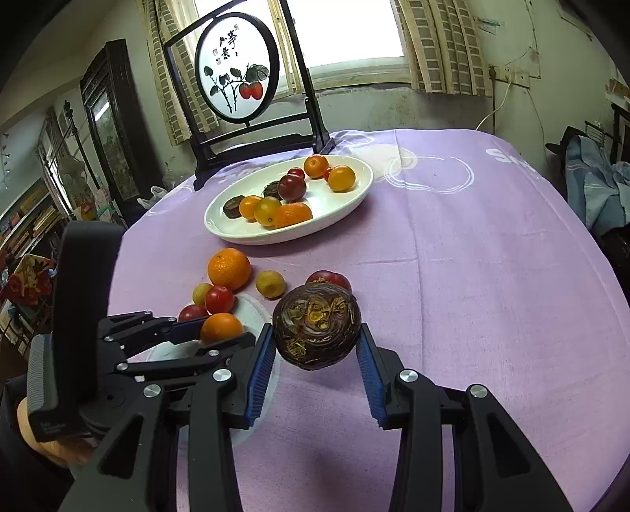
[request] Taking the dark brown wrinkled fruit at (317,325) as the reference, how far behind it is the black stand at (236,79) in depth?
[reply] By about 30.1 centimetres.
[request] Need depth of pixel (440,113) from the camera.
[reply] Around 81.3 centimetres.
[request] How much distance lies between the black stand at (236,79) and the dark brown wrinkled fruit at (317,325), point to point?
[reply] Straight line: 57.6 centimetres.
